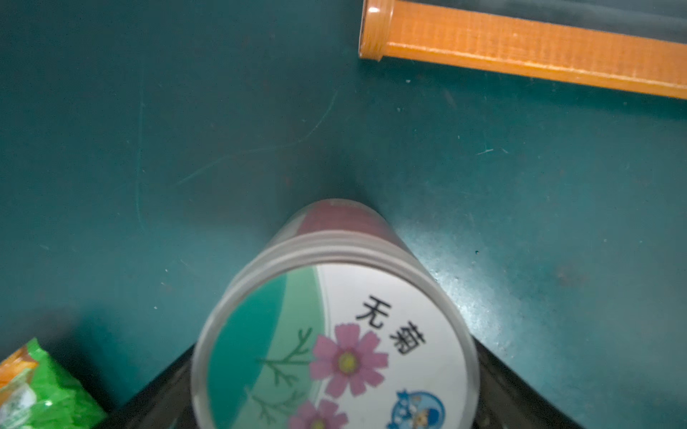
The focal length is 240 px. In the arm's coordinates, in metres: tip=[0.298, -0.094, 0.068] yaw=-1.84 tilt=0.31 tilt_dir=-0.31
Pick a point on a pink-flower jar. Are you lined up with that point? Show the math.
Pink-flower jar: at (335, 343)
Where the gripper would land: (339, 343)
Offset right in the picture ≈ -0.001 m
Offset up in the picture ≈ 0.020 m
Picture right, in the arm's axes = (cos(yaw), sin(yaw)) = (cos(-1.84), sin(-1.84)) = (-0.266, -0.964)
Picture up, in the arm's axes = (-sin(yaw), cos(yaw)) = (0.964, -0.266)
Move = offset right · picture right + offset up · picture up = -0.001 · (-0.266, -0.964) + 0.020 · (0.964, -0.266) = (0.020, -0.004) m
Goal = tip + move = (0.298, -0.094) + (0.020, -0.004) = (0.318, -0.098) m
Length of the move = √(0.020² + (-0.004)²) = 0.02040 m
Lined up (within 0.02 m)? 0.02040 ≥ 0.02, so no
